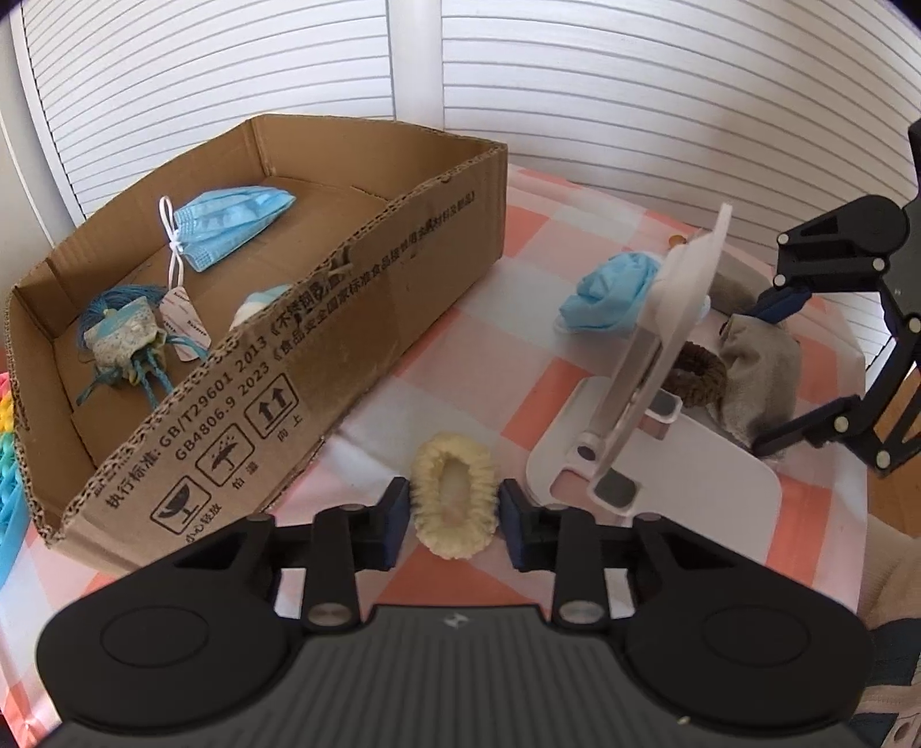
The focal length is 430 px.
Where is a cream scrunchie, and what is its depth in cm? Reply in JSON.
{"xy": [452, 479], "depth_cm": 14.9}
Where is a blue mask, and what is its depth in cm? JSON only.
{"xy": [219, 221], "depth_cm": 23.2}
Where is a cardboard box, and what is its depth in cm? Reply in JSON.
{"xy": [395, 221], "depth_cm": 15.2}
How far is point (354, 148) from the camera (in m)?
0.26
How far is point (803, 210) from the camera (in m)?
0.35
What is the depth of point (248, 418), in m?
0.13
